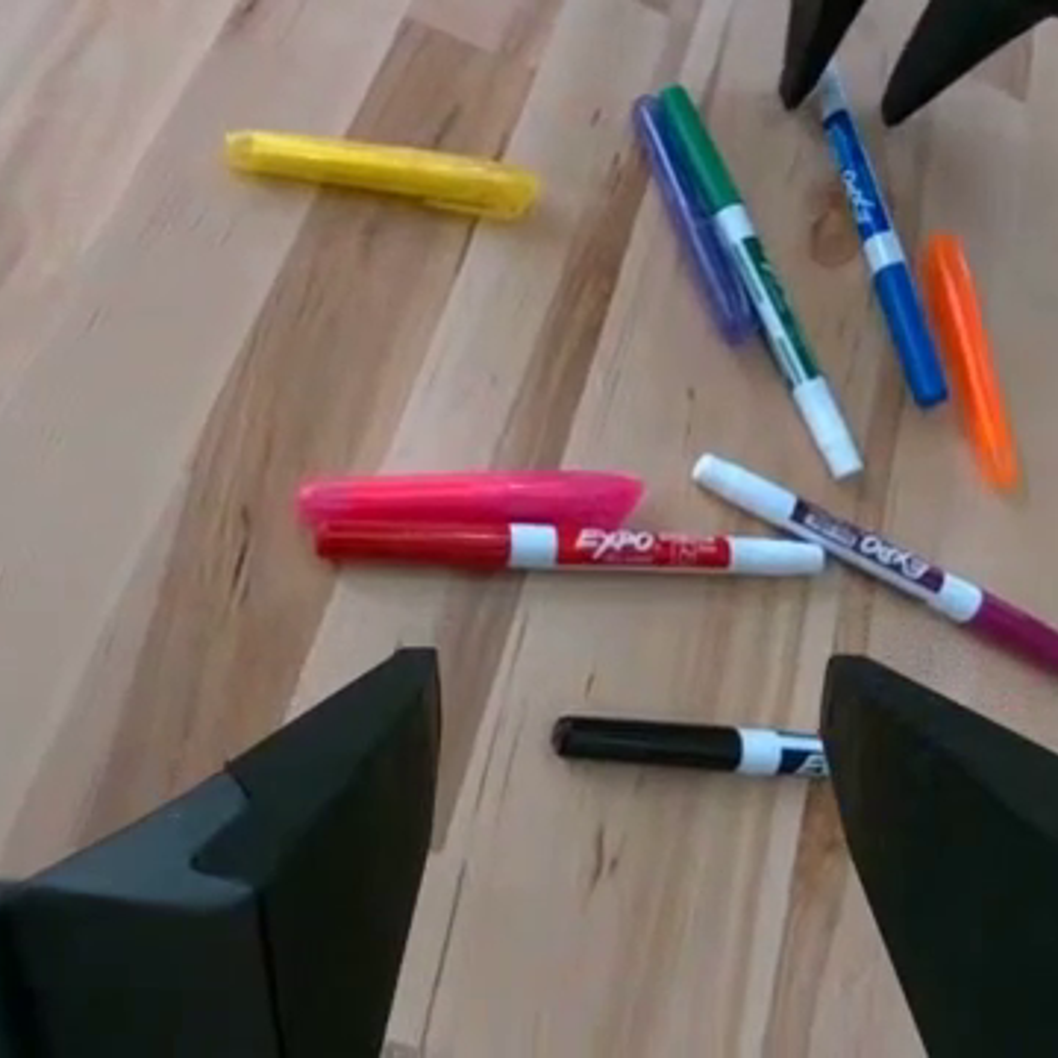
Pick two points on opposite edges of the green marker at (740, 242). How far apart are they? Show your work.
Physical size ≈ 13.3 cm
Endpoints: (670, 90), (848, 474)
Size in the image = sqrt((848 - 670)^2 + (474 - 90)^2) = 423 px
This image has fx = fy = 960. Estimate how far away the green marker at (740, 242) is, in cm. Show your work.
Distance from the camera = focal length * physical size / size in the image = 960 * 13.3 / 423 = 30.2 cm
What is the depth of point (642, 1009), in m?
0.221
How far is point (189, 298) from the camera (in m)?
0.243
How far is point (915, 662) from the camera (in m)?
0.270
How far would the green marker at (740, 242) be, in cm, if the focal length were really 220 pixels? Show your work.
Distance from the camera = focal length * physical size / size in the image = 220 * 13.3 / 423 = 6.9 cm
